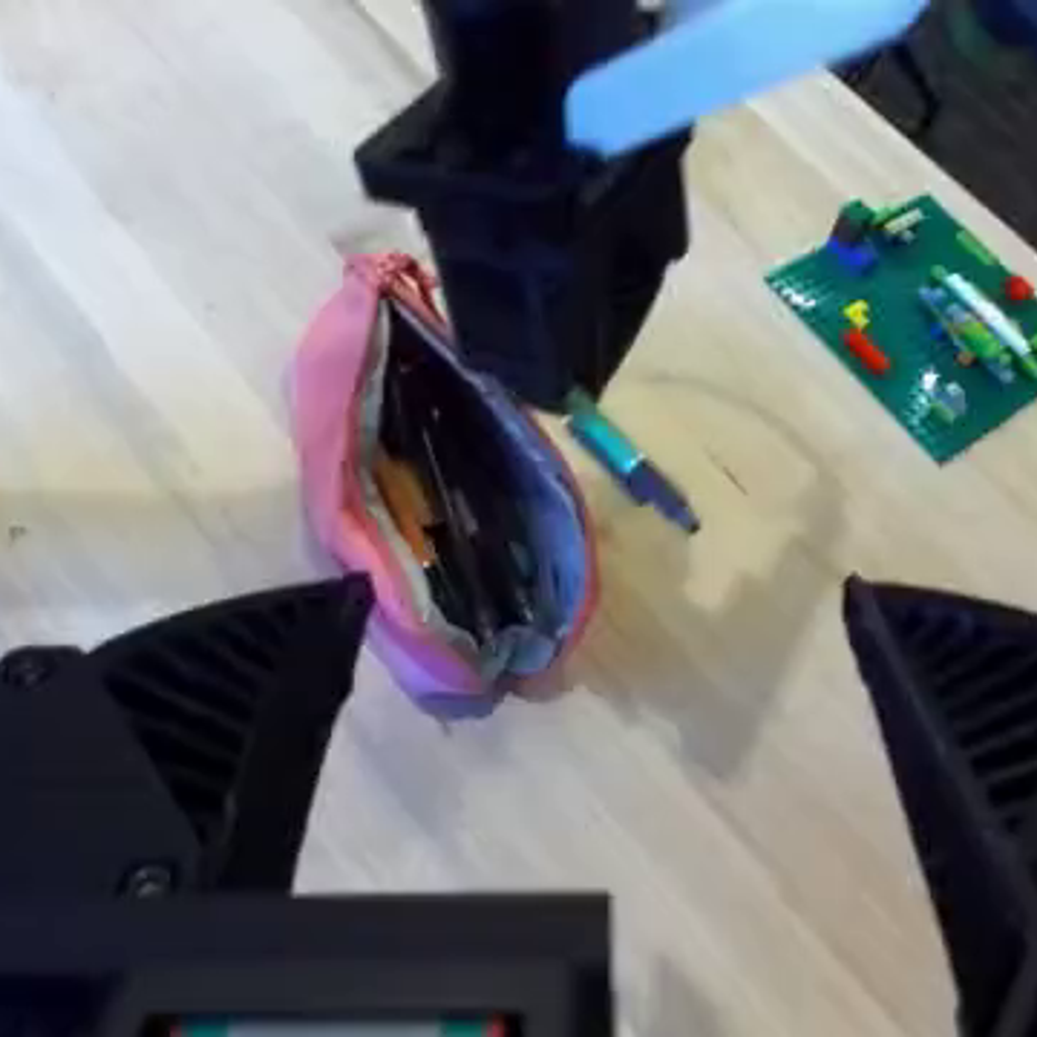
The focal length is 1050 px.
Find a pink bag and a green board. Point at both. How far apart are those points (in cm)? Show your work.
Pink bag: at (407, 427), depth ≈ 51.2 cm
Green board: at (819, 286), depth ≈ 66.4 cm
Offset across the image ≈ 25.3 cm
Depth offset = 66.4 − 51.2 = 15.2 cm
Straight-line distance = √(offset across the image² + depth offset²) = √(25.3² + 15.2²) = 29.5 cm
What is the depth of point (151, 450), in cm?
52.2
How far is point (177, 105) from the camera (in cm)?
63.6
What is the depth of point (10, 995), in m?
0.10
